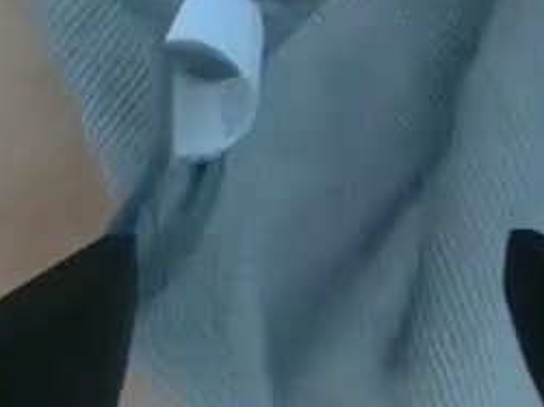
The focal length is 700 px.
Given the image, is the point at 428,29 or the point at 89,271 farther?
the point at 428,29

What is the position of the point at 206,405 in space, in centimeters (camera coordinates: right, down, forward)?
(-1.3, 4.1, 14.7)

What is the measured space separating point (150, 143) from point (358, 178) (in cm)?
5.1

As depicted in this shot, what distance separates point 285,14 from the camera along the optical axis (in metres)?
0.164

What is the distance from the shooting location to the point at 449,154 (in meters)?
0.158

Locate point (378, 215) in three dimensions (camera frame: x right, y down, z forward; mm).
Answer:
(25, 3, 166)

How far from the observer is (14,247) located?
0.501 feet

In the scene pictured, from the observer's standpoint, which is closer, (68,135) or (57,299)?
(57,299)

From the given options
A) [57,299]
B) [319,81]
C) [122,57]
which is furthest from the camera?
[319,81]

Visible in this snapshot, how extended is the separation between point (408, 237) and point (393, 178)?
1.5 cm

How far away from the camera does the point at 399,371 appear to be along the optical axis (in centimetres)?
15.7

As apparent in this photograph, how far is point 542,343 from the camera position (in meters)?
0.098

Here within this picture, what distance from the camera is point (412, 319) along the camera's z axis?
0.156 metres

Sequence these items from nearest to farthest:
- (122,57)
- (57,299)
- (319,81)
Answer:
(57,299), (122,57), (319,81)

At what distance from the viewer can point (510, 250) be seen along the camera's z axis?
108 millimetres

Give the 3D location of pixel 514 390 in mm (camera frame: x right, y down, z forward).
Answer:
(53, 41, 159)

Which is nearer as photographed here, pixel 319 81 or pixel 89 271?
pixel 89 271

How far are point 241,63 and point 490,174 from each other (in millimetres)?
61

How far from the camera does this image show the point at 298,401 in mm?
156

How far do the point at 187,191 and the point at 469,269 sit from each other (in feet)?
0.206

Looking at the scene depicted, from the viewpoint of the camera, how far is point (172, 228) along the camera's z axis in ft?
0.459

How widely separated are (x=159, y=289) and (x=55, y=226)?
1.29 inches

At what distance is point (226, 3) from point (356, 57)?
0.046 m
